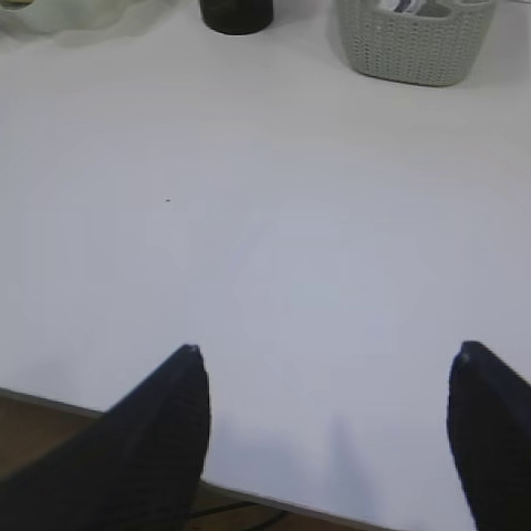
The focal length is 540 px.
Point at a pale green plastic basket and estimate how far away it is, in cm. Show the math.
Position in the image: (397, 47)
Endpoints: (343, 43), (481, 43)
Size in the image = 481 - 343 = 138 px
Real size ~ 13.0 cm
Distance from the camera = focal length * real size / size in the image = 540 * 13.0 / 138 = 50.9 cm
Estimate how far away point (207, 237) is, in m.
0.41
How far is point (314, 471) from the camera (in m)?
0.31
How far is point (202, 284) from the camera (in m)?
0.39
